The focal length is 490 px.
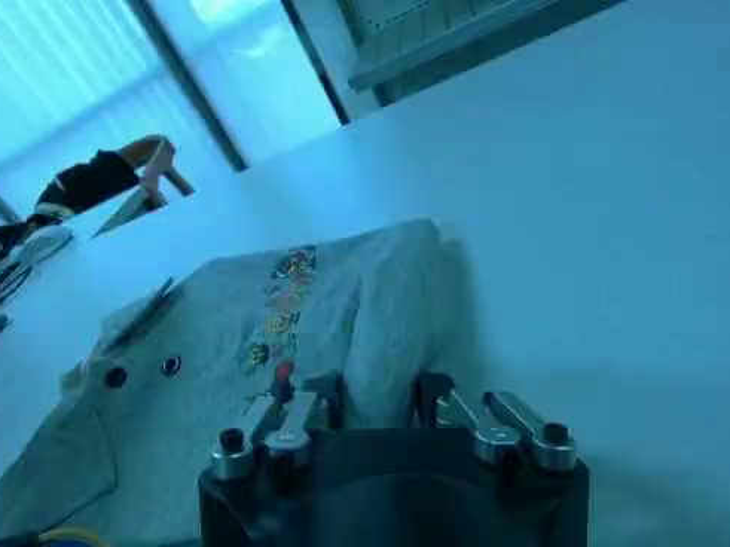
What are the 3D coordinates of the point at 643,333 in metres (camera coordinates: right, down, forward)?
(0.104, 0.022, 0.183)

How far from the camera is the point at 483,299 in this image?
234 mm

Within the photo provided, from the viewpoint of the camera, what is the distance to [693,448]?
0.476 ft

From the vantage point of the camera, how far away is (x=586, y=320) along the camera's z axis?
199 mm

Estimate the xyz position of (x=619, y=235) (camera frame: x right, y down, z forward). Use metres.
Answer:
(0.118, -0.018, 0.228)

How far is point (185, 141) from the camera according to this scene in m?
1.565

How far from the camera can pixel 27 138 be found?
1634mm

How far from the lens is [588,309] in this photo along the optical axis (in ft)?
0.664

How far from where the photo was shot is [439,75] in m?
1.206

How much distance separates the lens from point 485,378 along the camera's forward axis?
0.198 metres

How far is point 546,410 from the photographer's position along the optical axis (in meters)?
0.176
